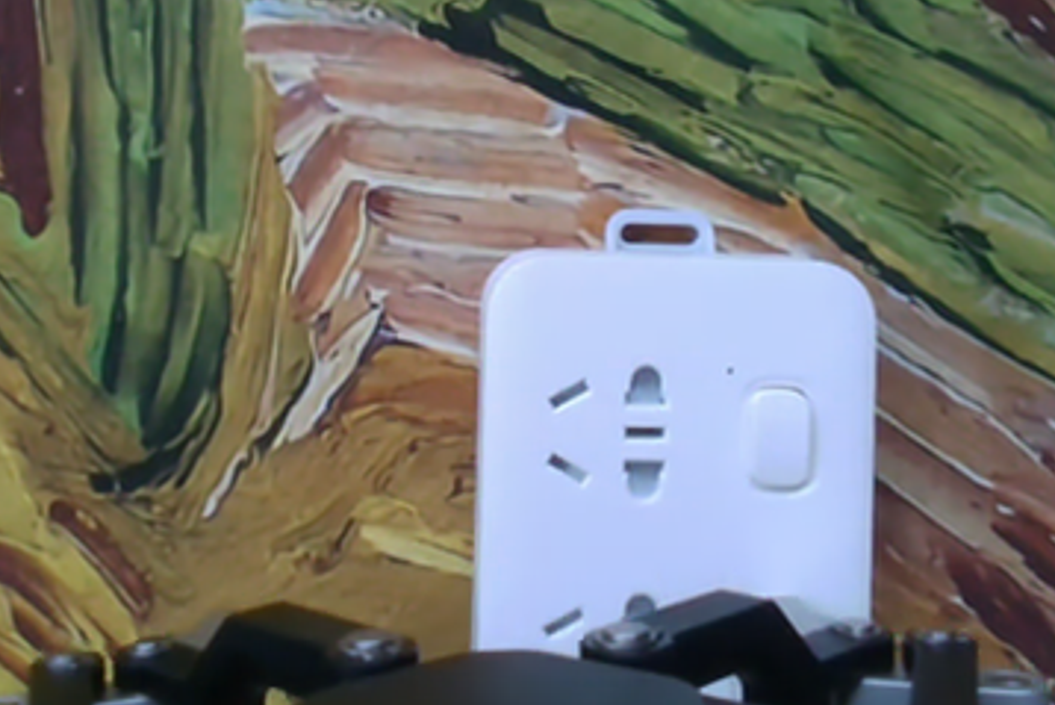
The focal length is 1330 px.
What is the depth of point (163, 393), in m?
0.273
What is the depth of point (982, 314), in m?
0.281
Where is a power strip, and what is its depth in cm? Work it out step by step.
Location: (673, 352)
Opposite edges: (482, 429), (873, 438)
Apparent span = sqrt((873 - 482)^2 + (438 - 429)^2) = 391 px
Physical span: about 7.4 cm
Distance = focal length * physical span / apparent span = 1330 * 7.4 / 391 = 25.2 cm
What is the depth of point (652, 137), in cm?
27.8
